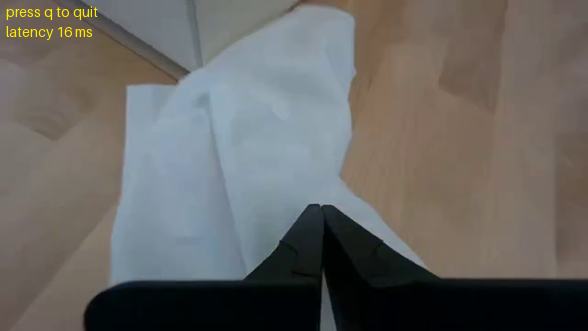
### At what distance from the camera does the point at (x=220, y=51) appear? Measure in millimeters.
171 mm.

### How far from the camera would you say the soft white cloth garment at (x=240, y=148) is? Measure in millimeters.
149 mm.

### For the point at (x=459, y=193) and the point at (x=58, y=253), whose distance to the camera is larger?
The point at (x=459, y=193).

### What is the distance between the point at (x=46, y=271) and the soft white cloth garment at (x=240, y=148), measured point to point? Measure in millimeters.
94 mm.

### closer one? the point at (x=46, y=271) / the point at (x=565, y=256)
The point at (x=46, y=271).

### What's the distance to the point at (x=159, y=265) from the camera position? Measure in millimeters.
126 mm.

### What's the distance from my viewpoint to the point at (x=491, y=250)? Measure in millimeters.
159 mm.

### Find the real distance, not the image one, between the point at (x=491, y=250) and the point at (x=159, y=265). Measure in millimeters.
166 mm.

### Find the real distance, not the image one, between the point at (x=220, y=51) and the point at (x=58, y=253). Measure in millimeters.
127 mm.

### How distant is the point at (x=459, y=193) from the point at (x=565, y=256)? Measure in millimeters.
66 mm.

